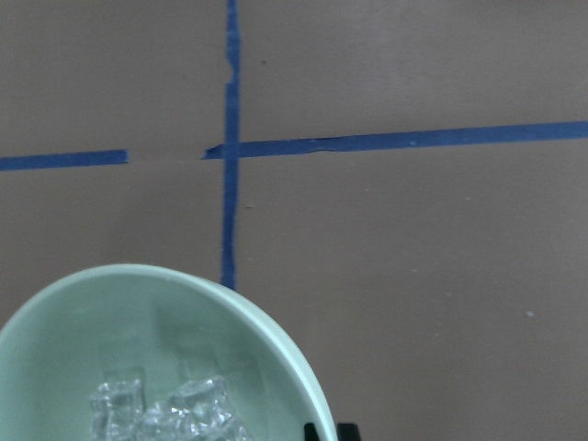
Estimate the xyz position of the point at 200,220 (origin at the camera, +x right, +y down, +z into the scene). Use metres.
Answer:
(-0.061, 0.001, 0.274)

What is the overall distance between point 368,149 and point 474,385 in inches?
5.87

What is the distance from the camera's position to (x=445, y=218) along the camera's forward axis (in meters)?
0.252

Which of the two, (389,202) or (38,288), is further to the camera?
(38,288)

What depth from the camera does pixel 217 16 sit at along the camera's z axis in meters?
0.284

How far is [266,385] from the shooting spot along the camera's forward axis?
0.605 feet

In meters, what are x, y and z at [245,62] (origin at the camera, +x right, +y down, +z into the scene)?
(-0.032, -0.102, 0.278)

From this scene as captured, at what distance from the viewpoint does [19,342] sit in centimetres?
17.6

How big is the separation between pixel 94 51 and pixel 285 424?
27.1 cm

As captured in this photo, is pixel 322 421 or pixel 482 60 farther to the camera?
pixel 482 60

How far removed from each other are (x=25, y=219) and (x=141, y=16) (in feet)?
0.530

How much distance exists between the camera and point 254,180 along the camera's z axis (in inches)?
10.66

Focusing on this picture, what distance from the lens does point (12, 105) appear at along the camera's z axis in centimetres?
30.3

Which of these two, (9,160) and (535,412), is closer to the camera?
(535,412)

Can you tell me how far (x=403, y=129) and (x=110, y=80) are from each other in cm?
20.0

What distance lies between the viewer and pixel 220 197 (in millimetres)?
273

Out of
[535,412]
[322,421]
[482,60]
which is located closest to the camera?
[322,421]

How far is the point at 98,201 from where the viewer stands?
11.26 inches

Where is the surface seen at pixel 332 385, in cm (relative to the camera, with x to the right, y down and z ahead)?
(2.2, 9.8, 25.1)

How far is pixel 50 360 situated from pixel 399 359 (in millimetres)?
178

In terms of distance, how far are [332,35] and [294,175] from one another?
9.3cm

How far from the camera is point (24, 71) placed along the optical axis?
0.304 m

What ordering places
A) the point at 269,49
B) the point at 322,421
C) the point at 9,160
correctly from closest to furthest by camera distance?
the point at 322,421, the point at 269,49, the point at 9,160
